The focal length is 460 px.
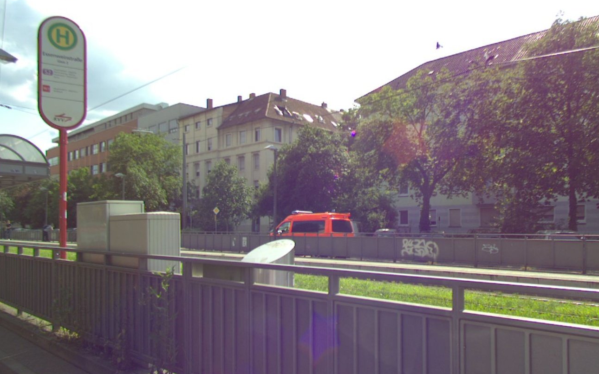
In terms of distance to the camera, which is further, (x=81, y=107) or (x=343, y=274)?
(x=343, y=274)

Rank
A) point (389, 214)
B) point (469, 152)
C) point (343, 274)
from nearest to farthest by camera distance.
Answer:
point (343, 274) → point (469, 152) → point (389, 214)

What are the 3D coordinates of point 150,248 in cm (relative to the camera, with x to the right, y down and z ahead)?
(-124, 50, 388)

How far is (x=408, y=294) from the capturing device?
987 cm

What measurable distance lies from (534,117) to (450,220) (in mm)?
20260

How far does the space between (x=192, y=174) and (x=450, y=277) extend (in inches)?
2485

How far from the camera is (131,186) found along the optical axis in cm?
4672

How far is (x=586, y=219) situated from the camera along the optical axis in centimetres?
3369

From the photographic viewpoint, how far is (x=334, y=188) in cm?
3558

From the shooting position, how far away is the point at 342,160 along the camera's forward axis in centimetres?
3399

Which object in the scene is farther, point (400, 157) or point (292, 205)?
point (292, 205)

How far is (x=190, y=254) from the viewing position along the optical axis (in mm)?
3222

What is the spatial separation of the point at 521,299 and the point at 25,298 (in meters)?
8.44

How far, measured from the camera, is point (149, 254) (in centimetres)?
383

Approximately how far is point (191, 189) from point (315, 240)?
41679 millimetres

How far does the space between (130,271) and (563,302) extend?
7924mm

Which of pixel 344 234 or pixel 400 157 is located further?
pixel 400 157

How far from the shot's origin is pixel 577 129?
66.9ft

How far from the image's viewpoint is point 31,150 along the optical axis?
1037 cm

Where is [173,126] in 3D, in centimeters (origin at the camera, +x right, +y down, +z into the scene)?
(-2017, -943, 7612)

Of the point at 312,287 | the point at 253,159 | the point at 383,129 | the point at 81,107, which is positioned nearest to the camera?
the point at 81,107

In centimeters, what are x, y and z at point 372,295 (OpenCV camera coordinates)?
(151, 218, 943)

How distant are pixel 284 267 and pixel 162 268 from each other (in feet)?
39.1
